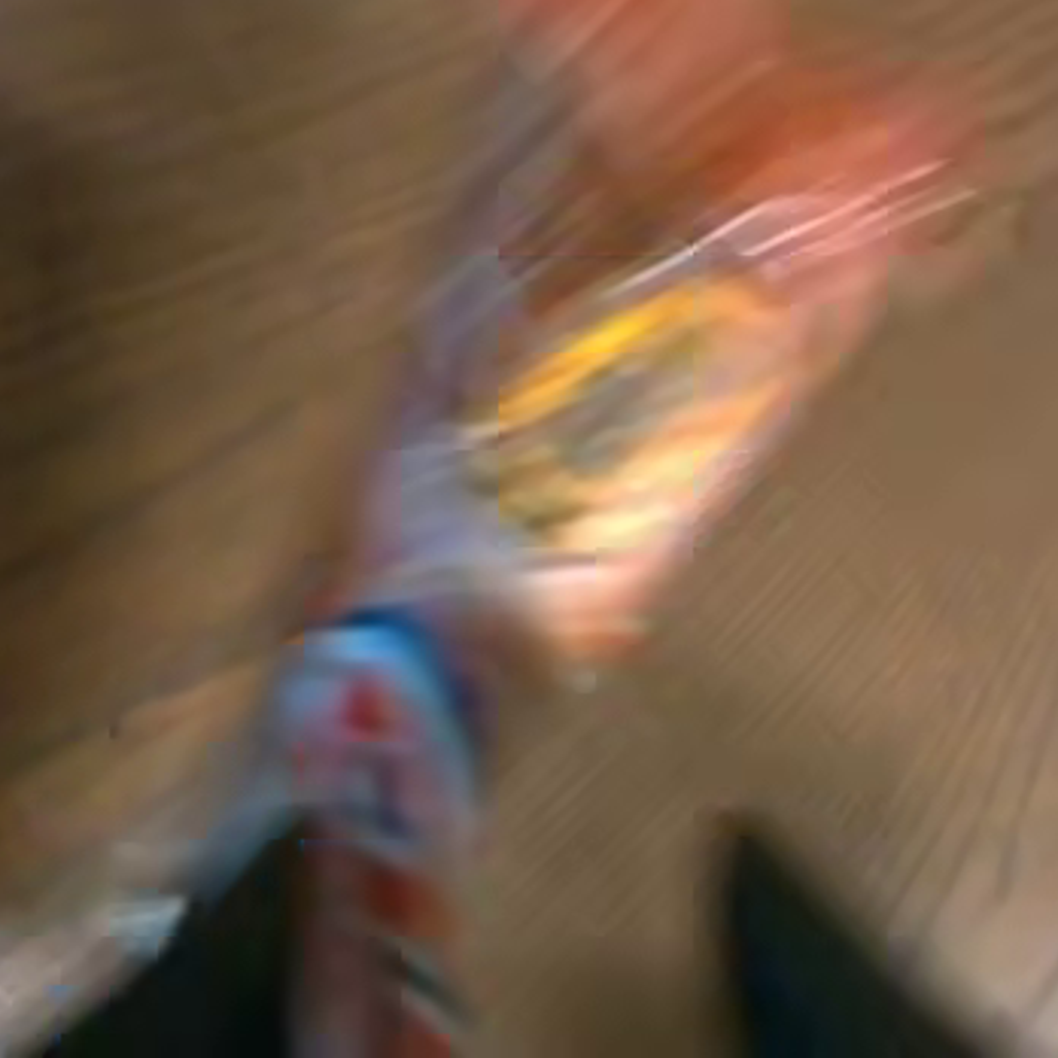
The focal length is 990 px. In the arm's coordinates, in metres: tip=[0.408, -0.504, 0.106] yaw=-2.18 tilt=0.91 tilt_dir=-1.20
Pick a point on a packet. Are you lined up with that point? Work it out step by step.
Packet: at (597, 421)
Spot straight below the gripper: (167, 815)
Error right in the image ≈ 0.098 m
Error up in the image ≈ 0.094 m
Image right, in the arm's axes = (cos(yaw), sin(yaw)) = (cos(-2.18), sin(-2.18)) = (-0.572, -0.820)
Image up, in the arm's axes = (-sin(yaw), cos(yaw)) = (0.820, -0.572)
Move = error right × image right + error up × image up = 0.098 × (-0.572, -0.820) + 0.094 × (0.820, -0.572) = (0.021, -0.134) m
Goal = tip + move = (0.408, -0.504) + (0.021, -0.134) = (0.429, -0.638) m
Distance to move = √(0.021² + (-0.134)²) = 0.136 m
Lined up (within 0.02 m)? 0.136 ≥ 0.02, so no
